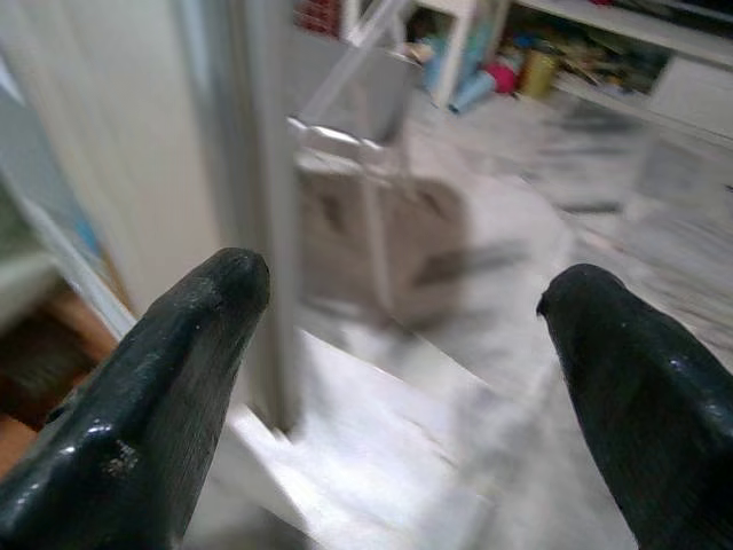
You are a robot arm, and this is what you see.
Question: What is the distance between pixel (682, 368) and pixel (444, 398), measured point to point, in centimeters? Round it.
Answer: It comes to 86 cm.

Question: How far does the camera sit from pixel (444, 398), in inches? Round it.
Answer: I'd say 35 in.

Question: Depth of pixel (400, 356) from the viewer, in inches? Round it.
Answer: Approximately 37 in.

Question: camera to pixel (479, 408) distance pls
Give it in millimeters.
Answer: It's 885 mm away.

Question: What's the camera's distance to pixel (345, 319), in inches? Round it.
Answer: Around 39 in.

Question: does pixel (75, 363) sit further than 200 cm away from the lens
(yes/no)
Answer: No.

